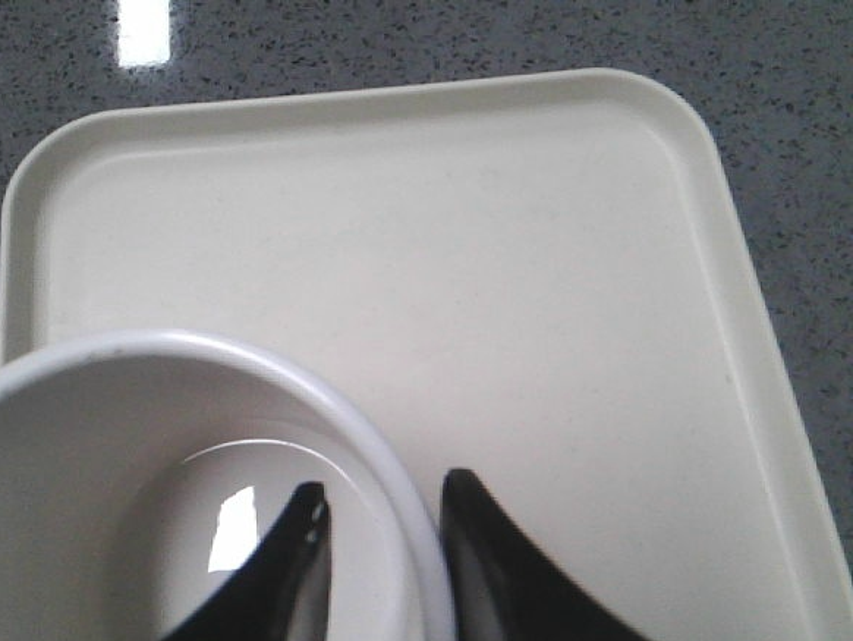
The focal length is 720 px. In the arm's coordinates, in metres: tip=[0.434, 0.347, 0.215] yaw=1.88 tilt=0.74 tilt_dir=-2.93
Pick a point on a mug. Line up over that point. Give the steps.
Mug: pixel (91, 484)
Going straight down, the gripper lands at: (398, 533)
Error right in the picture ≈ -0.062 m
Error up in the picture ≈ 0.016 m
Picture right, in the arm's axes = (cos(yaw), sin(yaw)) = (cos(1.88), sin(1.88)) = (-0.304, 0.953)
Picture up, in the arm's axes = (-sin(yaw), cos(yaw)) = (-0.953, -0.304)
Move = error right * picture right + error up * picture up = -0.062 * (-0.304, 0.953) + 0.016 * (-0.953, -0.304) = (0.004, -0.064) m
New position = tip + move = (0.434, 0.347) + (0.004, -0.064) = (0.438, 0.283) m
Distance to move = sqrt(0.004^2 + (-0.064)^2) = 0.064 m
Already lined up (within 0.02 m)? 0.064 >= 0.02, so no
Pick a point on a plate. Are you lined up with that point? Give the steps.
Plate: pixel (501, 264)
Going straight down, the gripper lands at: (398, 533)
Error right in the picture ≈ 0.042 m
Error up in the picture ≈ 0.092 m
Picture right, in the arm's axes = (cos(yaw), sin(yaw)) = (cos(1.88), sin(1.88)) = (-0.304, 0.953)
Picture up, in the arm's axes = (-sin(yaw), cos(yaw)) = (-0.953, -0.304)
Move = error right * picture right + error up * picture up = 0.042 * (-0.304, 0.953) + 0.092 * (-0.953, -0.304) = (-0.100, 0.012) m
New position = tip + move = (0.434, 0.347) + (-0.100, 0.012) = (0.334, 0.359) m
Distance to move = sqrt((-0.100)^2 + 0.012^2) = 0.101 m
Lined up (within 0.02 m)? 0.101 >= 0.02, so no
